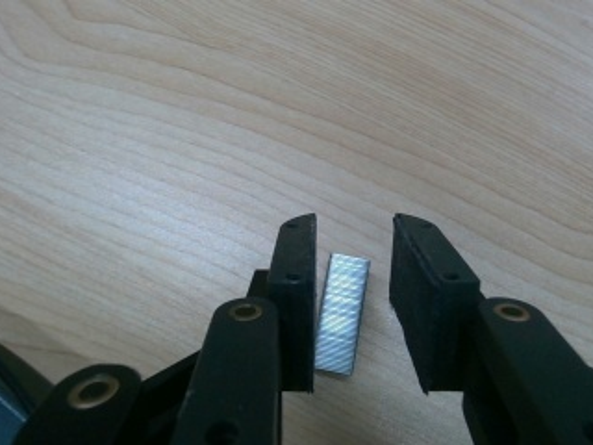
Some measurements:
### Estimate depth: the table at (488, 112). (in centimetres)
15.4 cm

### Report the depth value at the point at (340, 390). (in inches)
4.8 in

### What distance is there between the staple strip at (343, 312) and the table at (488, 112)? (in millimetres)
100 mm

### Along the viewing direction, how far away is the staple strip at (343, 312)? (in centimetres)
12.0 cm

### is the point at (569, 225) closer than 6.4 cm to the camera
no

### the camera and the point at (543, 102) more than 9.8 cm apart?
yes

